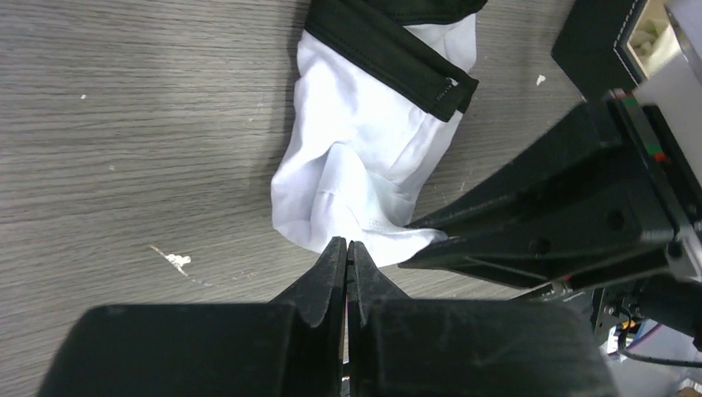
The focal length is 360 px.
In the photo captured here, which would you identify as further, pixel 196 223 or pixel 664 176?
pixel 196 223

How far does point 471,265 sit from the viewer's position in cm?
20.8

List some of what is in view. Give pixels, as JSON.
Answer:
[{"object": "white cloth", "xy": [364, 165]}]

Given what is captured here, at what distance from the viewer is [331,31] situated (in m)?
0.164

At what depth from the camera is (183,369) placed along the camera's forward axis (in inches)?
1.20

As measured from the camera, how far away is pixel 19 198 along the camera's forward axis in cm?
14.2

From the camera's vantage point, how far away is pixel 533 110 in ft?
0.913

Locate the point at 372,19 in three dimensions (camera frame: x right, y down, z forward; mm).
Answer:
(10, -84, 166)

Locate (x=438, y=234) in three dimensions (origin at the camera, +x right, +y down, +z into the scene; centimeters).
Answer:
(4.8, 1.9, 19.8)

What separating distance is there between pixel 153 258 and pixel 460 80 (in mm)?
178

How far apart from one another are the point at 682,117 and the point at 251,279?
0.677 feet

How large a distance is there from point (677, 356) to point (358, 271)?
0.742m

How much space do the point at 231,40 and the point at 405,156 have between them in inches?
4.23

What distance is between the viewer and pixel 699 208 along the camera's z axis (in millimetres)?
126

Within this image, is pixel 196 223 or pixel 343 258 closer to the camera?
pixel 343 258

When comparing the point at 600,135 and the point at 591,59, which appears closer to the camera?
the point at 600,135

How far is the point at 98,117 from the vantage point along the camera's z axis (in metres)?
0.148

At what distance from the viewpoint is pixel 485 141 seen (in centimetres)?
26.0
